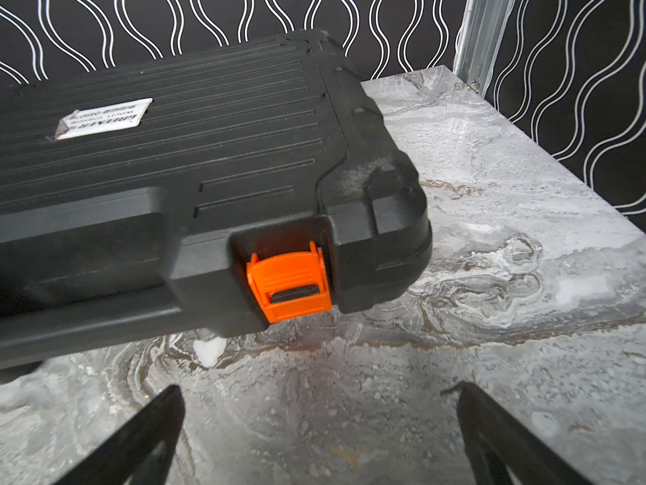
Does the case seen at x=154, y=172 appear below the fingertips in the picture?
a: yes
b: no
b
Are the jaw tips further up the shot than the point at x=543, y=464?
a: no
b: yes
b
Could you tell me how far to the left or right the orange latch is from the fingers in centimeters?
1.9 centimetres to the left.
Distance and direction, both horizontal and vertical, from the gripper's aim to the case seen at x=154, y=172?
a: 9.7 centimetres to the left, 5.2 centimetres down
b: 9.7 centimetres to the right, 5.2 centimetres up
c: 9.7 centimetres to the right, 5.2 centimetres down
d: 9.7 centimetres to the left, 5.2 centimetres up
d
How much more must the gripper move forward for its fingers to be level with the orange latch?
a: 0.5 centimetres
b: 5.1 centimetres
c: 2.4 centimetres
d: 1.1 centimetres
b
